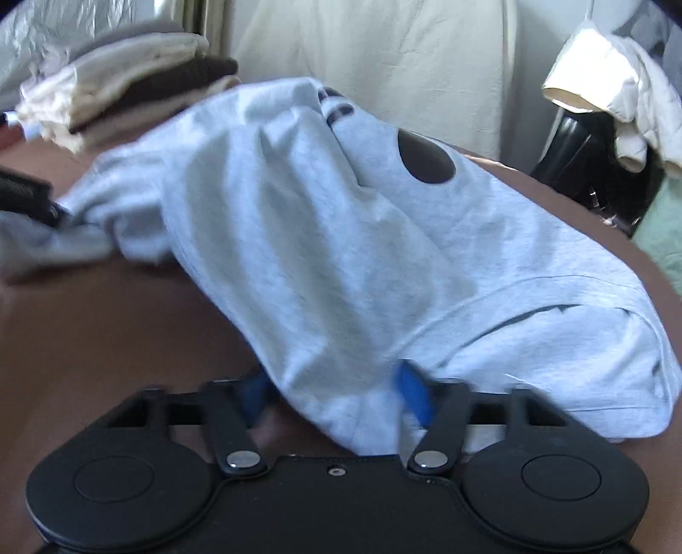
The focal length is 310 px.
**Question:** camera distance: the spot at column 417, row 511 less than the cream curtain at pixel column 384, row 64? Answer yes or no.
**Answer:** Yes.

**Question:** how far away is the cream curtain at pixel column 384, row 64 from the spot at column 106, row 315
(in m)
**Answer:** 0.801 m.

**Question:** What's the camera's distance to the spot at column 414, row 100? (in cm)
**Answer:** 65.8 cm.

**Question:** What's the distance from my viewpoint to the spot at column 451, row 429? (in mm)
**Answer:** 67 mm.

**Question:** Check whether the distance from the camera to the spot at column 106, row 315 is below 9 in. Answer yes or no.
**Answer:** Yes.

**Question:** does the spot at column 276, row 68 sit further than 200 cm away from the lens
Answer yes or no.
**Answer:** No.

